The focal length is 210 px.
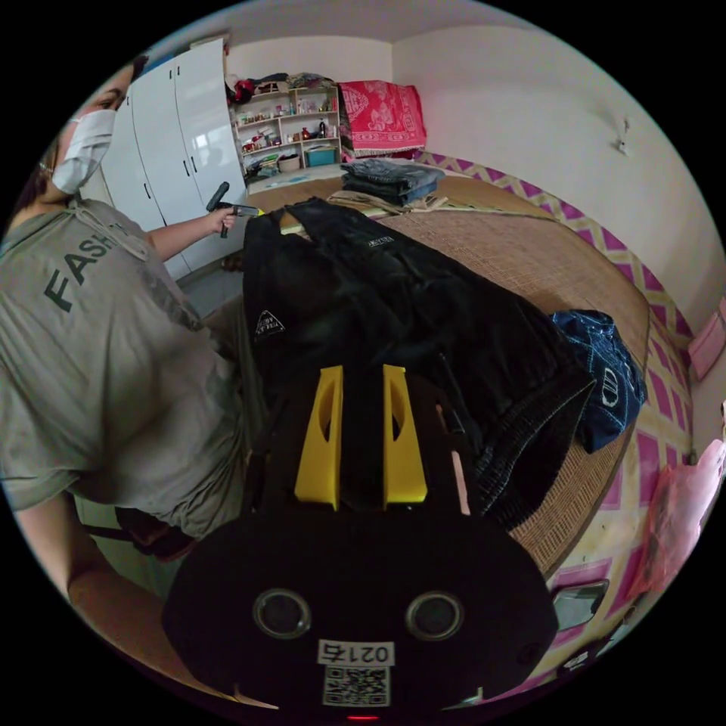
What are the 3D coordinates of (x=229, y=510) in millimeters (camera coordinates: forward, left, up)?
(326, 273, -285)

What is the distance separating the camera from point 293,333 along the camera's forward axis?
35.1 cm

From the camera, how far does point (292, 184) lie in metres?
1.191

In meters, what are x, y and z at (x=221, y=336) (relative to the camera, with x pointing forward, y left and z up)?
(0.601, 0.461, 0.107)

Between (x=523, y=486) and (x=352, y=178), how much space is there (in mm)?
1102

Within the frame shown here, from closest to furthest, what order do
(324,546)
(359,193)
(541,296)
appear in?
(324,546) → (541,296) → (359,193)

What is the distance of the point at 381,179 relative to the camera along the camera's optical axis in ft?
2.017

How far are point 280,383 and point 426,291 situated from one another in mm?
326

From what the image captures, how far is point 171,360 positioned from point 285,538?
41.4cm

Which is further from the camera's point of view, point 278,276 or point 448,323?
point 278,276

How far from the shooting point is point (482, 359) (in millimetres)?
310

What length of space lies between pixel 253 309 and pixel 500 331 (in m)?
0.501

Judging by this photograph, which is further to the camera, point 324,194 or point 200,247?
point 200,247

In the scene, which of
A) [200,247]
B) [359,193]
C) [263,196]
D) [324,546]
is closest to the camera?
[324,546]

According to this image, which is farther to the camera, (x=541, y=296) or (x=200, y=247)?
(x=200, y=247)

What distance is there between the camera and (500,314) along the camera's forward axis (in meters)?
0.366

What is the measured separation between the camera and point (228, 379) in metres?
0.446

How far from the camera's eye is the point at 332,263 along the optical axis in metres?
0.466

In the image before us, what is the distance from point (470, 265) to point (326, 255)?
0.387 meters

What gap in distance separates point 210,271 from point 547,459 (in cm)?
321.6

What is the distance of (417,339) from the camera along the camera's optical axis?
32.0cm

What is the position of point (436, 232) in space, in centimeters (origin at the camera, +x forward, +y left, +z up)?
(61.0, -24.3, 45.7)

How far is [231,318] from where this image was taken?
0.645 m
